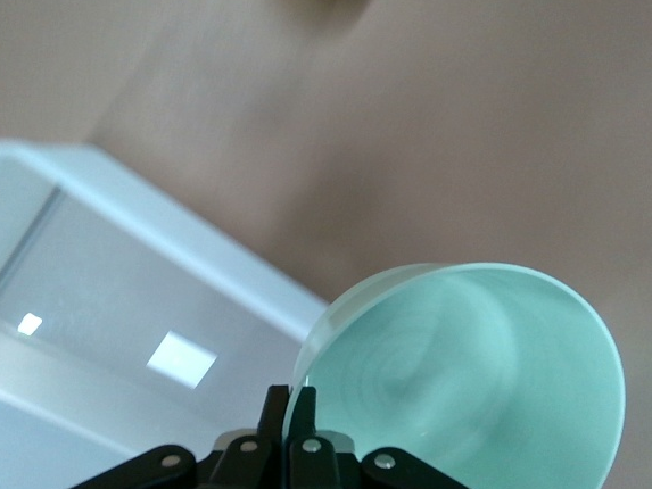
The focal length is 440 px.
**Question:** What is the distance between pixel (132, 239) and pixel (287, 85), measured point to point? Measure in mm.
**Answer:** About 162 millimetres apart.

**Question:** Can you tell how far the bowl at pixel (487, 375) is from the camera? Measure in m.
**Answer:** It's 0.194 metres away.

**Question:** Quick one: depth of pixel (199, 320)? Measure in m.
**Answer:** Roughly 0.359 metres from the viewpoint.

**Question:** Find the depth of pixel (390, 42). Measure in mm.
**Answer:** About 309 millimetres from the camera.

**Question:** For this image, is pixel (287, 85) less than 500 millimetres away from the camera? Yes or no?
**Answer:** yes

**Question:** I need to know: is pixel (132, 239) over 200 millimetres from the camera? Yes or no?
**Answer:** yes

